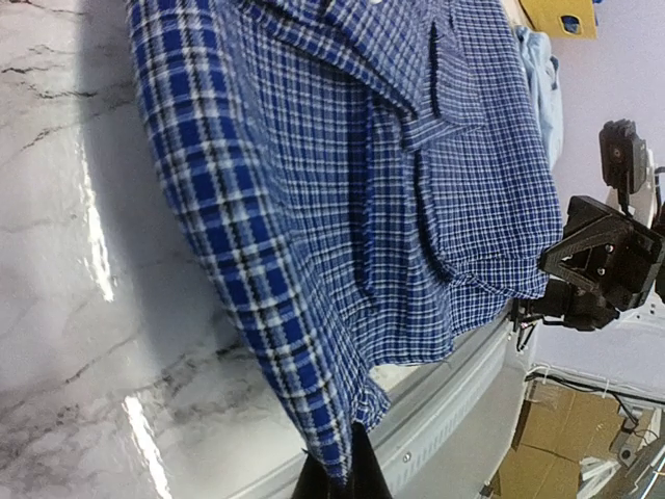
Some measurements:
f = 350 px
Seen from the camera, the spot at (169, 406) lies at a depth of 10cm.
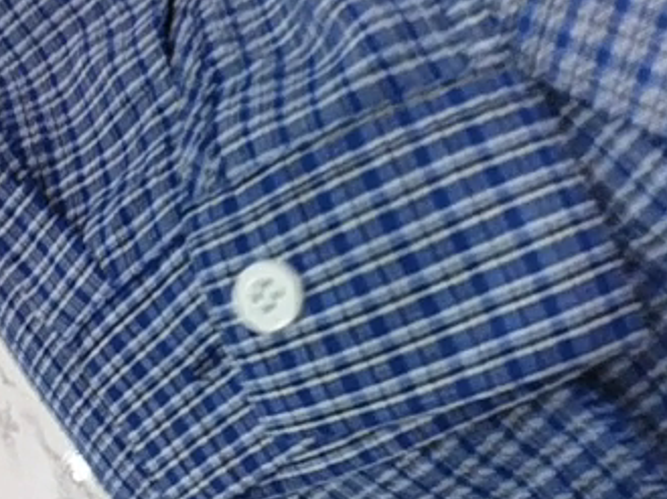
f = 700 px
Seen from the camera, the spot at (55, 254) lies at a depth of 16cm.
